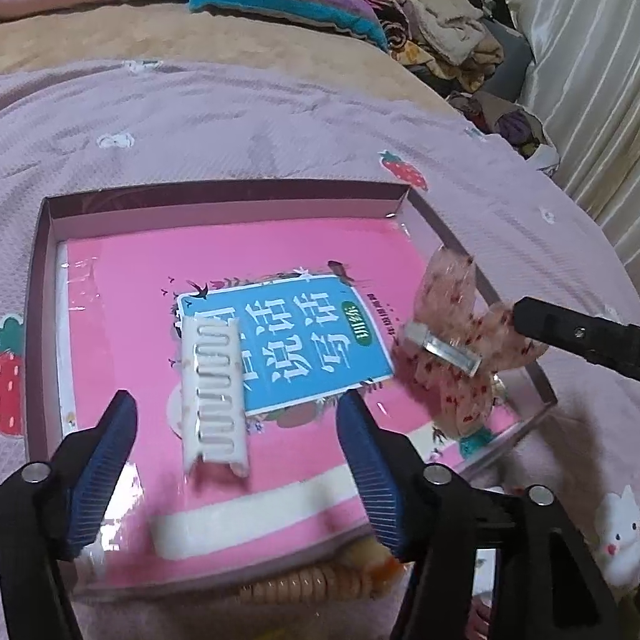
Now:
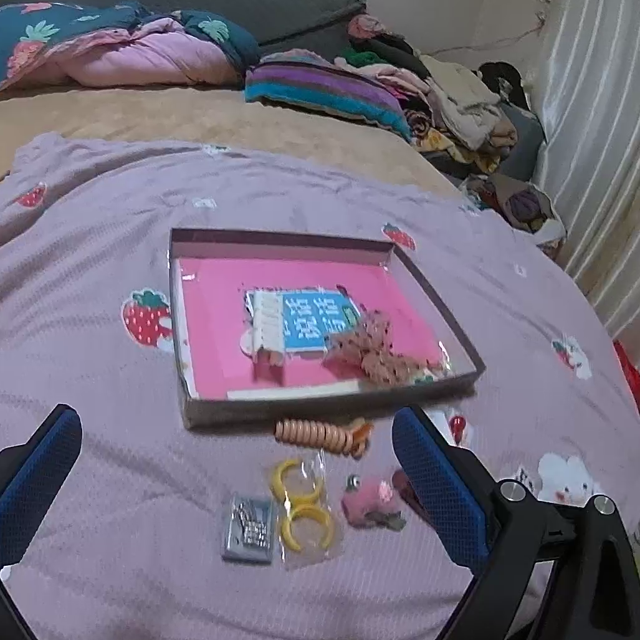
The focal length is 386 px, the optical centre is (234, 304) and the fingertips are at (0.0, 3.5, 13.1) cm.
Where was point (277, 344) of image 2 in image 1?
[228, 414]
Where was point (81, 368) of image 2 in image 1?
out of view
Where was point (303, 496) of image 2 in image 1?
out of view
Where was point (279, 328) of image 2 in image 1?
[232, 378]
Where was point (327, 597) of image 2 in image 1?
out of view
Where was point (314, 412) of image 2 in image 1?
[301, 563]
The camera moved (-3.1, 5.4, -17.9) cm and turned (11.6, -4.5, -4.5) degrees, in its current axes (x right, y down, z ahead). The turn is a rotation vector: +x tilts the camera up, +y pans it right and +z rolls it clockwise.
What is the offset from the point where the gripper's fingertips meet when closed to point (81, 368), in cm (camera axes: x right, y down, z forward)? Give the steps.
Same point in image 1: out of view, so can't triangulate
Depth ≈ 30.3 cm
Right of the camera ≈ -12.8 cm
Down from the camera ≈ 5.4 cm
Offset = (right, down, depth) − fingertips = (-12.8, 5.4, 30.3) − (0.0, 3.5, 13.1) = (-12.8, 1.9, 17.2) cm
Between the fingers? no
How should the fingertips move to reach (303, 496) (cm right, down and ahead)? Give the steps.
Same point in image 1: out of view, so can't triangulate
Depth ≈ 24.6 cm
Right of the camera ≈ 4.9 cm
Down from the camera ≈ 13.6 cm
Offset = (right, down, depth) − fingertips = (4.9, 13.6, 24.6) − (0.0, 3.5, 13.1) = (4.9, 10.1, 11.5) cm
Between the fingers? no
